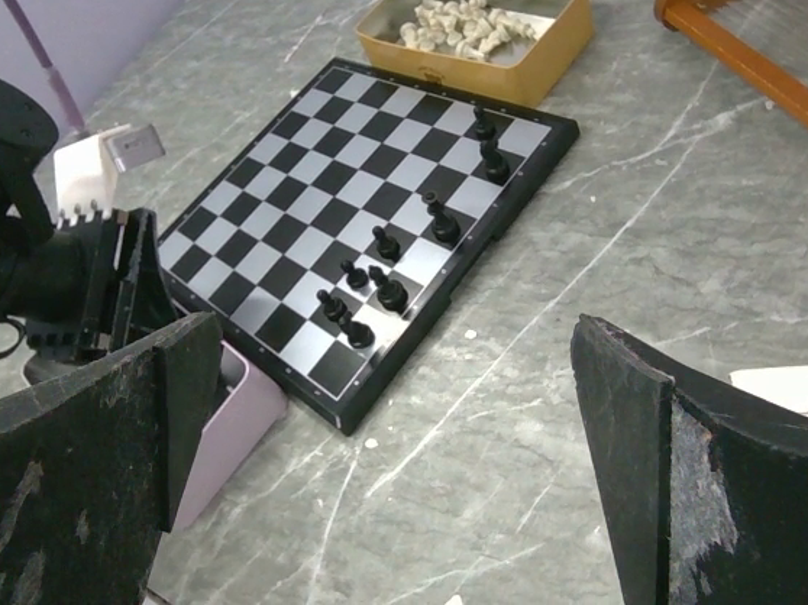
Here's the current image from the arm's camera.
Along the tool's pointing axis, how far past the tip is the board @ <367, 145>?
0.336 meters
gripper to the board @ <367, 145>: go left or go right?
Left
